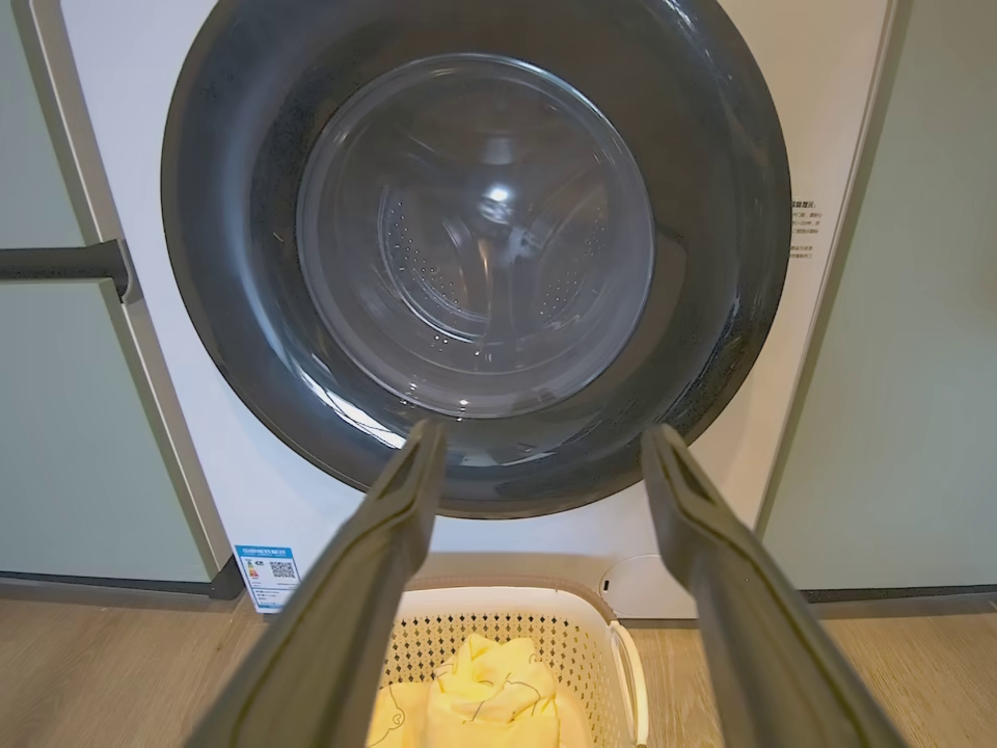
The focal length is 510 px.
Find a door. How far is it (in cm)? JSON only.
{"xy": [475, 249], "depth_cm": 43.7}
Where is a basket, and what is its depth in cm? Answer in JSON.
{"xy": [511, 609], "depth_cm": 54.5}
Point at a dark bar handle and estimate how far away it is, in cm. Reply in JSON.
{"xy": [1, 263], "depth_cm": 42.2}
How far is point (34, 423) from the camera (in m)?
0.496
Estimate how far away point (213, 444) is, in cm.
50.9
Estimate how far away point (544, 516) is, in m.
0.553
